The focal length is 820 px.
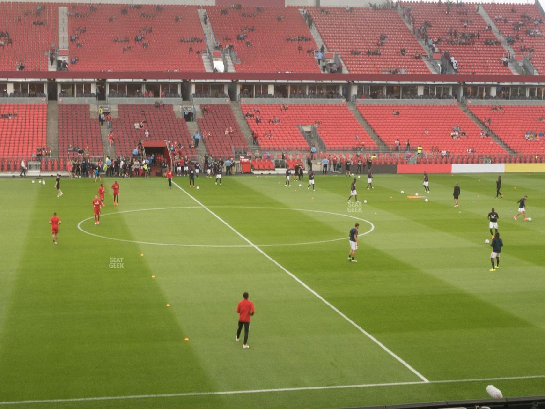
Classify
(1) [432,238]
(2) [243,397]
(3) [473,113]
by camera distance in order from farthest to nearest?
(3) [473,113]
(1) [432,238]
(2) [243,397]

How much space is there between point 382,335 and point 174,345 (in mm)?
5225

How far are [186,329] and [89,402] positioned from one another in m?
5.15

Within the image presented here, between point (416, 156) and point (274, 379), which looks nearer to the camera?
point (274, 379)

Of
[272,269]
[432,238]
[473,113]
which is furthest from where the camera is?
[473,113]

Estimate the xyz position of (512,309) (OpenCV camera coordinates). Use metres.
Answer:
(6.64, 2.93, 22.96)

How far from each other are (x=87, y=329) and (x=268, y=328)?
4.61 meters

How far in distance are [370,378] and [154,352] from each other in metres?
5.01

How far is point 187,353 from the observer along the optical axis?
61.8 feet

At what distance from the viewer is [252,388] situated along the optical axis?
16823 mm

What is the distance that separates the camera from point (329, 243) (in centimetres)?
3264

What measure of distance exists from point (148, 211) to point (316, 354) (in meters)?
23.7

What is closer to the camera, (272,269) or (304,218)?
(272,269)

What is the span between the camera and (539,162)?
224ft

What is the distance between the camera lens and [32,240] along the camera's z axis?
107ft

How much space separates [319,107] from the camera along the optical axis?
75712 millimetres

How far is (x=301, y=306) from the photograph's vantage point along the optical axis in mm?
23104

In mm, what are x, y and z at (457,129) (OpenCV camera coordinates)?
(16422, -6652, 73692)

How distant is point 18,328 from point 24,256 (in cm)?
940

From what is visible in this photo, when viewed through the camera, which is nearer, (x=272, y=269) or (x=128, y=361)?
(x=128, y=361)

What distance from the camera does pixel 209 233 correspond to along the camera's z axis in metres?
35.0

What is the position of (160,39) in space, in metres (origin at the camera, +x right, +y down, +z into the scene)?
(-10.73, -15.81, 78.11)

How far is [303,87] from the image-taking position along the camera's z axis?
78.1 meters
